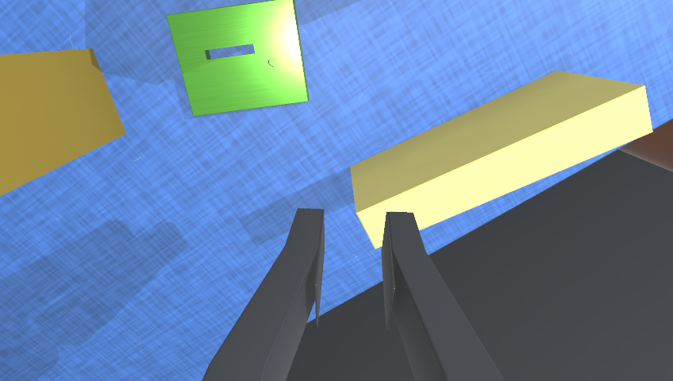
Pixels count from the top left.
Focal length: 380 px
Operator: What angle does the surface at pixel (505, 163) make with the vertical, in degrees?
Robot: 90
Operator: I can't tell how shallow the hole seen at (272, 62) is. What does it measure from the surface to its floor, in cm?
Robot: 0.3
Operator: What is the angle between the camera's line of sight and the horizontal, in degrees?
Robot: 67
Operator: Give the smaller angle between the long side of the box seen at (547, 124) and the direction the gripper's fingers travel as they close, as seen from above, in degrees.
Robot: 28
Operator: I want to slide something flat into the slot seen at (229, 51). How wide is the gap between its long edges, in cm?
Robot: 0.6
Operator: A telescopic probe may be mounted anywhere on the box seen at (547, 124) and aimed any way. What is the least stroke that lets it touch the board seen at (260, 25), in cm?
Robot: 5.6
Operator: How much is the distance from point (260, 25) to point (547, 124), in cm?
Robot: 17.2
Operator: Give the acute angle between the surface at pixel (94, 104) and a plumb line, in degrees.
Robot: 0
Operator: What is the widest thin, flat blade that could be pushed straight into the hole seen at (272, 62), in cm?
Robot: 0.5
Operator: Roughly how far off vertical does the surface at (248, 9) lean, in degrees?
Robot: 90
